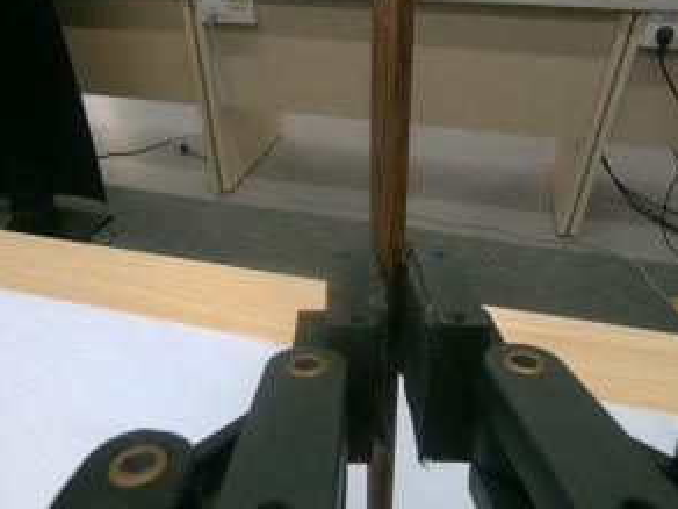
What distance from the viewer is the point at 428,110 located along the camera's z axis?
1.507 metres

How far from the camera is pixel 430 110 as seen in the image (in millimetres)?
1506

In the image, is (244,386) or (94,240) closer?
(244,386)

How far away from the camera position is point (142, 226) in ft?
5.568

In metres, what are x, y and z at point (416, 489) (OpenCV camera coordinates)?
(0.043, 0.130, 0.280)

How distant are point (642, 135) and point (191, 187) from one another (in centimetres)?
149.9

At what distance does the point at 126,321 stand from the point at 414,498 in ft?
0.816

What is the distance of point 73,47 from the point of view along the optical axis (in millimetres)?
1688

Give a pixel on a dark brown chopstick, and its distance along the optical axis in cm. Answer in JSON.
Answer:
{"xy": [391, 110], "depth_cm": 8.4}

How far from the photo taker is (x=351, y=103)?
5.093ft

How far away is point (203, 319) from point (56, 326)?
4.28 inches

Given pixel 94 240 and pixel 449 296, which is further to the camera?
pixel 94 240

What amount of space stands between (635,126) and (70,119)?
1.543 m

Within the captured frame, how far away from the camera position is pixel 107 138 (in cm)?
229.5

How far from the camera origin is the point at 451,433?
0.260 ft

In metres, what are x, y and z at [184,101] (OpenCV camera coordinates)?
(-0.524, -0.520, 1.708)

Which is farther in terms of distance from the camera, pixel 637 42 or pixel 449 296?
pixel 637 42

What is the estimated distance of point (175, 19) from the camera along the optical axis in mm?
1533
